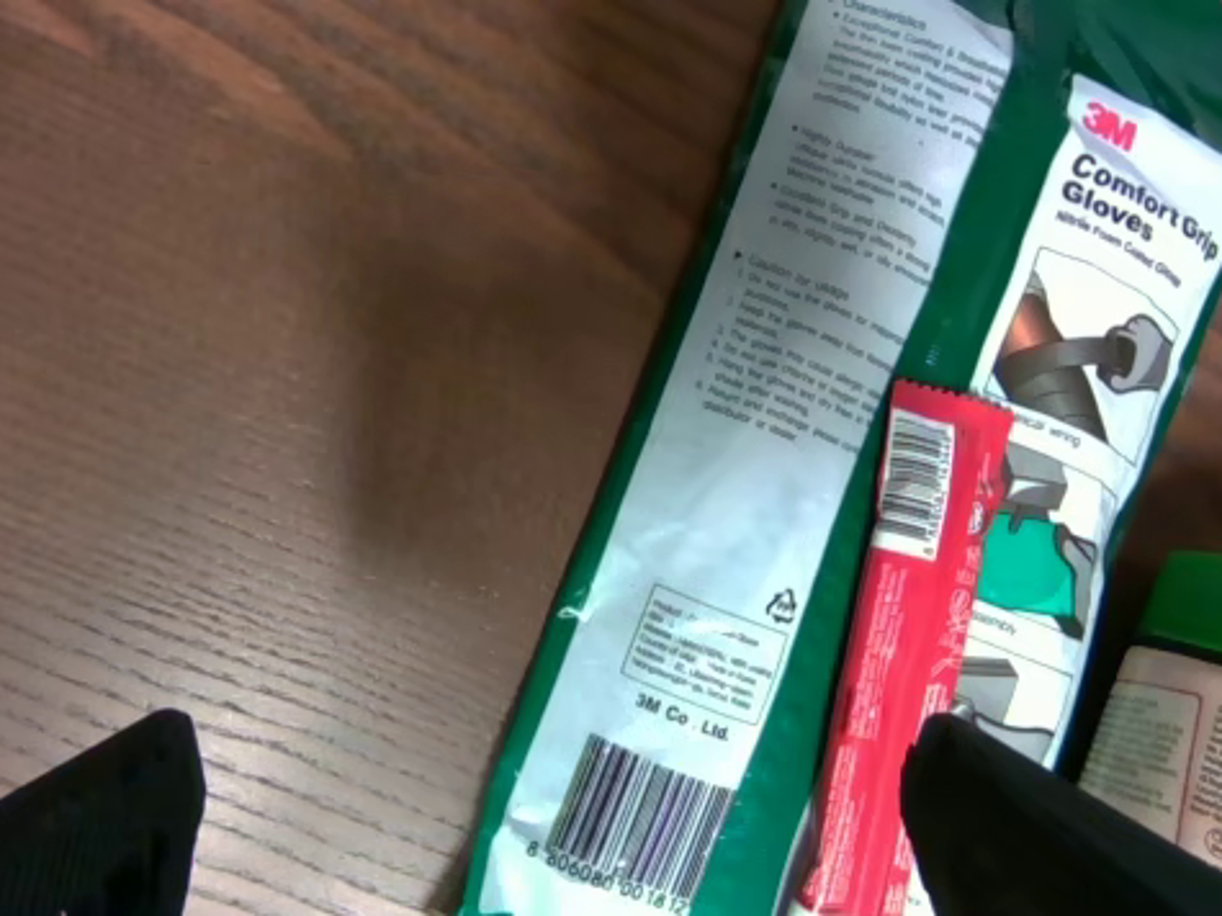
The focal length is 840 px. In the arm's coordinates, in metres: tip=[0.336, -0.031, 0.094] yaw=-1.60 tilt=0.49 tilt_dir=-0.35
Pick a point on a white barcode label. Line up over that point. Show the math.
White barcode label: pixel (919, 438)
Where the gripper would land: (471, 608)
Gap right in the image ≈ 0.103 m
Gap up in the image ≈ 0.041 m
Image right, in the arm's axes = (cos(yaw), sin(yaw)) = (cos(-1.60), sin(-1.60)) = (-0.029, -1.000)
Image up, in the arm's axes = (-sin(yaw), cos(yaw)) = (1.000, -0.029)
Move = gap right × image right + gap up × image up = 0.103 × (-0.029, -1.000) + 0.041 × (1.000, -0.029) = (0.038, -0.104) m
Goal = tip + move = (0.336, -0.031) + (0.038, -0.104) = (0.374, -0.135) m
Distance to move = √(0.038² + (-0.104)²) = 0.111 m
Already lined up (within 0.02 m)? 0.111 ≥ 0.02, so no
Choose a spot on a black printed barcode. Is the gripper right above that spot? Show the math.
Black printed barcode: pixel (639, 819)
Where the gripper would land: (471, 608)
Gap right in the image ≈ 0.037 m
Gap up in the image ≈ -0.047 m
Image right, in the arm's axes = (cos(yaw), sin(yaw)) = (cos(-1.60), sin(-1.60)) = (-0.029, -1.000)
Image up, in the arm's axes = (-sin(yaw), cos(yaw)) = (1.000, -0.029)
Move = gap right × image right + gap up × image up = 0.037 × (-0.029, -1.000) + (-0.047) × (1.000, -0.029) = (-0.048, -0.036) m
Goal = tip + move = (0.336, -0.031) + (-0.048, -0.036) = (0.288, -0.067) m
Distance to move = √((-0.048)² + (-0.036)²) = 0.060 m
Lined up (within 0.02 m)? 0.060 ≥ 0.02, so no
